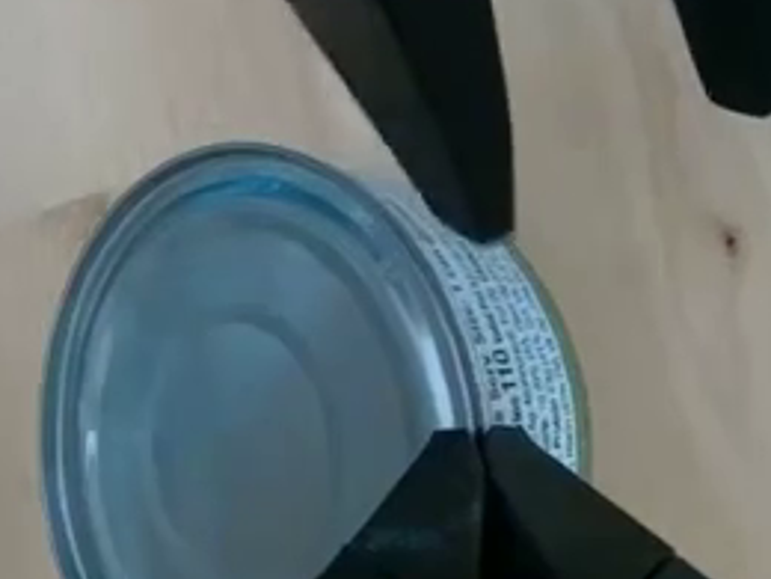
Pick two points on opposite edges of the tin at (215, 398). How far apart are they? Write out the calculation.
Actual size ≈ 7.4 cm
Edge pixels: (45, 484), (512, 250)
Size in the image = √((512 - 45)² + (484 - 250)²) = 522 px
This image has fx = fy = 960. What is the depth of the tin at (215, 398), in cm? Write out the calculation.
Distance = focal length · actual size / size in the image = 960 · 7.4 / 522 = 13.6 cm
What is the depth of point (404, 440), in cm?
11.7
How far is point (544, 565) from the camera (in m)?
0.073
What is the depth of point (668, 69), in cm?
17.8
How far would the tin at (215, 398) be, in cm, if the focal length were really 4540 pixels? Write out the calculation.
Distance = focal length · actual size / size in the image = 4540 · 7.4 / 522 = 64.4 cm
